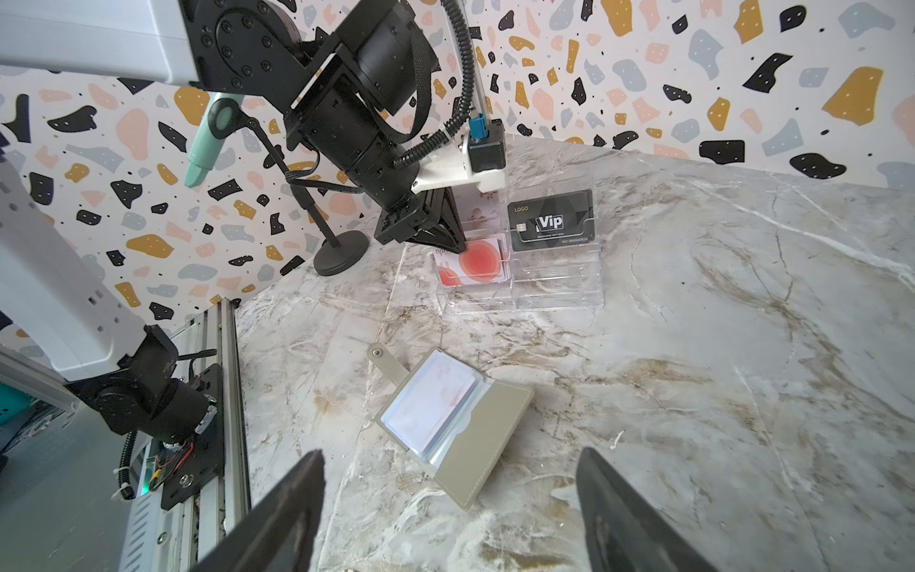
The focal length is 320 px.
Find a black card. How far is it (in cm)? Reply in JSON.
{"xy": [551, 221], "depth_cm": 37.0}
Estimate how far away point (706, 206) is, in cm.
40.5
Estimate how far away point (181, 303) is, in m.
0.655
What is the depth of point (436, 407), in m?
0.329
